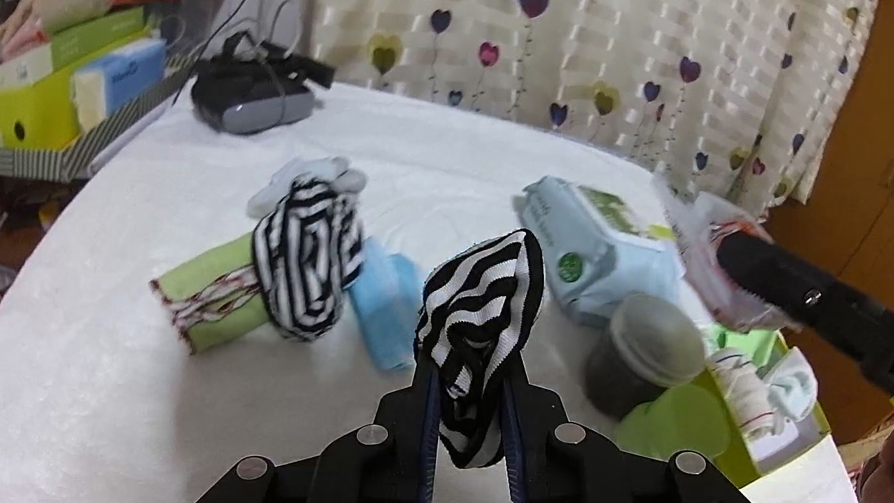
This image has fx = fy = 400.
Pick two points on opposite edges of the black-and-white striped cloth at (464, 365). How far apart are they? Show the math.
Actual size ~ 6.5 cm
Opposite edges: (444, 444), (497, 238)
Size in the image = sqrt((497 - 444)**2 + (444 - 238)**2) = 213 px
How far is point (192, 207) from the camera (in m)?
0.264
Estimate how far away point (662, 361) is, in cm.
20.6
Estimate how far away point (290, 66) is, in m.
0.392
